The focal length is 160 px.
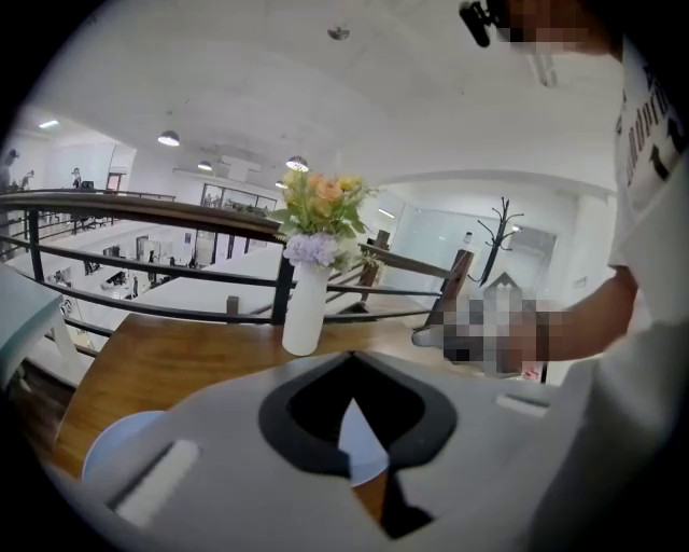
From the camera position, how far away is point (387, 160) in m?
2.36

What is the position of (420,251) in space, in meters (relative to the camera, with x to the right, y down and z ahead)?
(1.807, -0.563, 3.836)

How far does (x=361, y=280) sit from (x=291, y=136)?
4103mm

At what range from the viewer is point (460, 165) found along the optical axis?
1410 mm

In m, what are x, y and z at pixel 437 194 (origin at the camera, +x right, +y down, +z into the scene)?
(2.123, -1.888, 3.340)

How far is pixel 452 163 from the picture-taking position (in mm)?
1485

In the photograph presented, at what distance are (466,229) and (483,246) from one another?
0.53 meters

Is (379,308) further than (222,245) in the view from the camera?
No

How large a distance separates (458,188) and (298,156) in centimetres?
356.9

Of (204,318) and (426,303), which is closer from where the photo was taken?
(204,318)

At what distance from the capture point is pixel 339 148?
365.0cm

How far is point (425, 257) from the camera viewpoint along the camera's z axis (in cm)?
369.6

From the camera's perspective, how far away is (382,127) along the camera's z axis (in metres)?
2.49

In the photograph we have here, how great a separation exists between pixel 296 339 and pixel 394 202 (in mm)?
4348

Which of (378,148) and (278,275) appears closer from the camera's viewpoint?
(278,275)

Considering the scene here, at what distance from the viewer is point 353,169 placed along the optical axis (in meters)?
3.06

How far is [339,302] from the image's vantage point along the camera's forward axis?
2638 millimetres
